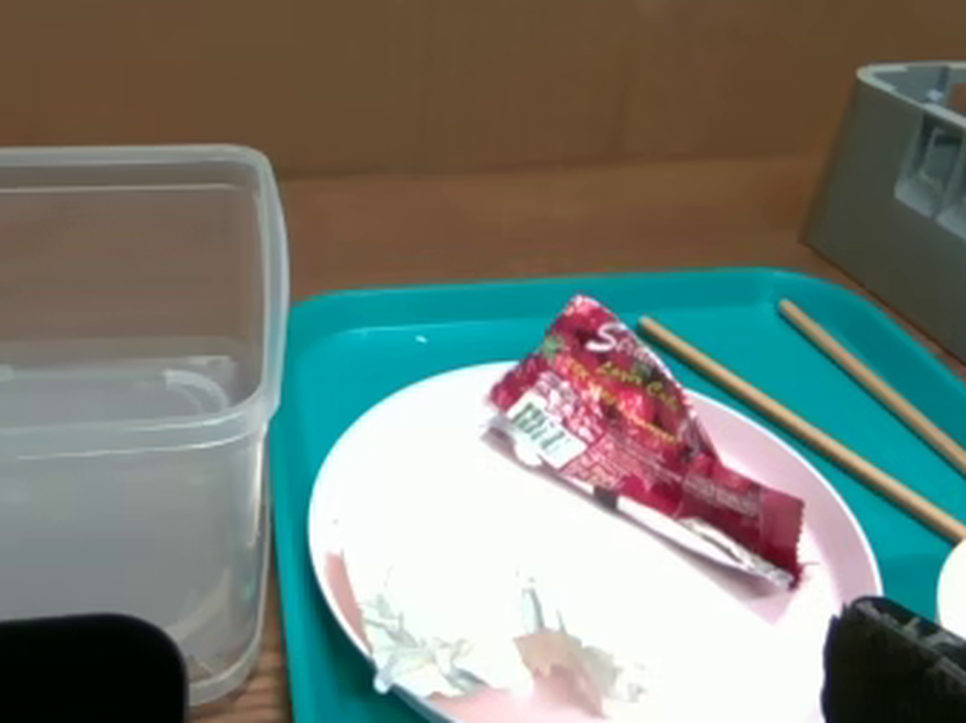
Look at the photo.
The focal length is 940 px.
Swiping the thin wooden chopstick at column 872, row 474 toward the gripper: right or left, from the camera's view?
Left

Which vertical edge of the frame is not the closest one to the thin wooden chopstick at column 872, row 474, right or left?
Left

